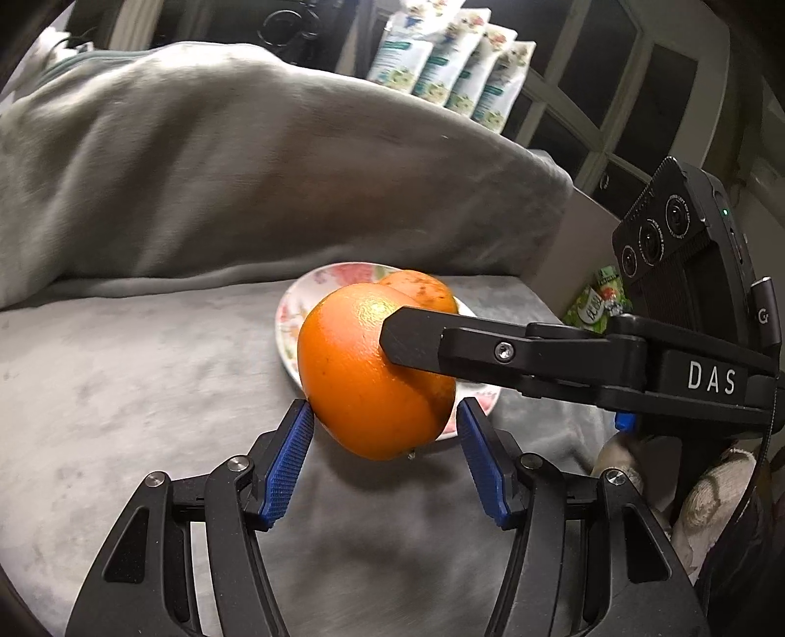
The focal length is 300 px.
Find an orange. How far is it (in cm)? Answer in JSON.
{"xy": [380, 407], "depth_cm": 9.9}
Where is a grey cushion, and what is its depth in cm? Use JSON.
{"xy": [339, 569], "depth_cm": 11.9}
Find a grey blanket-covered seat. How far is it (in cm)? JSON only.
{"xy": [170, 184], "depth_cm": 17.2}
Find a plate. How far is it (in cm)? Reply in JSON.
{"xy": [325, 280], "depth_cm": 25.2}
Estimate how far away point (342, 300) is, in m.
0.117
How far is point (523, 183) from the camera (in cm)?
32.3
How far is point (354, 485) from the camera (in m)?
0.160
